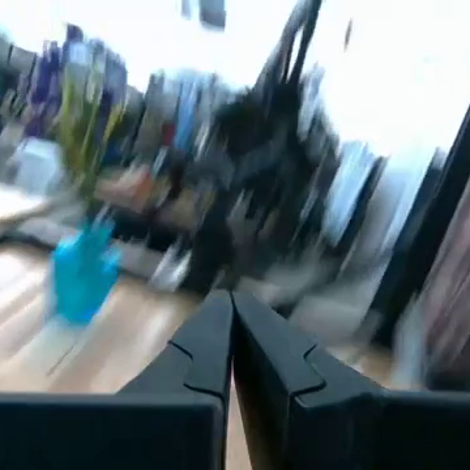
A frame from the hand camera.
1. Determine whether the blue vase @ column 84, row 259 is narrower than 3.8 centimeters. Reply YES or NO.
NO.
